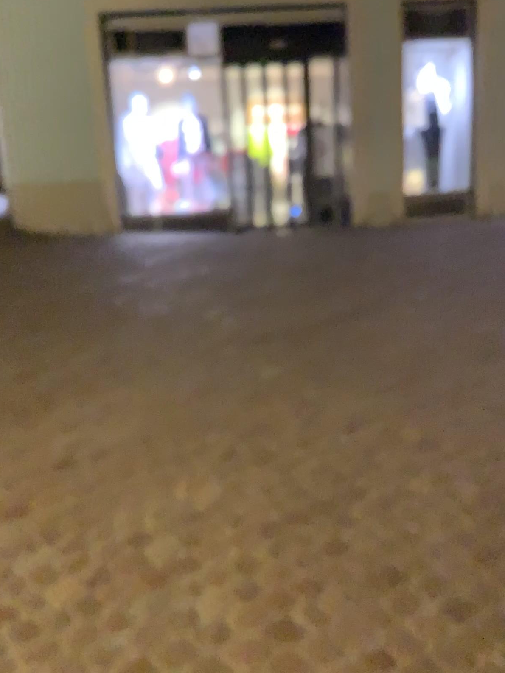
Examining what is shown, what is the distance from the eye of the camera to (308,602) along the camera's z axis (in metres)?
1.96

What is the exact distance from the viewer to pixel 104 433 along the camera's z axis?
3.00 m

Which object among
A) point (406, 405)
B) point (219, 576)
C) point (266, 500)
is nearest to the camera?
point (219, 576)

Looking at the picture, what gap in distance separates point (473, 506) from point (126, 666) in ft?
4.31

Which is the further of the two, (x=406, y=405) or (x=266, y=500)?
(x=406, y=405)

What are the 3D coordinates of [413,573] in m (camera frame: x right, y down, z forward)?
(0.48, 0.71, 2.08)

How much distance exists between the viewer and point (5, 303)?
16.3 feet

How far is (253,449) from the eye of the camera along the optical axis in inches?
112

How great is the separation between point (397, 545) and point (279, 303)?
9.21ft

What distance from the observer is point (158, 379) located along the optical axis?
11.7 ft

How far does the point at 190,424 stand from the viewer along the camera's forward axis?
3.08m

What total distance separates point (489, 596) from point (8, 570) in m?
1.43

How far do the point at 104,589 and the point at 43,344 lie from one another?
2.35m

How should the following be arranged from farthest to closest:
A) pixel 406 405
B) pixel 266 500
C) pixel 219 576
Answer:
1. pixel 406 405
2. pixel 266 500
3. pixel 219 576

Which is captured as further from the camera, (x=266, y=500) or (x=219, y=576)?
(x=266, y=500)

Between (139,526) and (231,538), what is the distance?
323 mm

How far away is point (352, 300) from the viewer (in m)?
4.91

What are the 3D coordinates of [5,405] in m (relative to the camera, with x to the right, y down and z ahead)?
(-1.17, 0.33, 3.31)

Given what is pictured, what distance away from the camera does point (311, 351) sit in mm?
3944

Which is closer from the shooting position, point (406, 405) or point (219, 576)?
point (219, 576)

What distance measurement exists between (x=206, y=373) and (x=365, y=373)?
83cm

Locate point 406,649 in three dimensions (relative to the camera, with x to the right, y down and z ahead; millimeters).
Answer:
(399, 812, 1788)

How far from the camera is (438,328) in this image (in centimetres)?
429
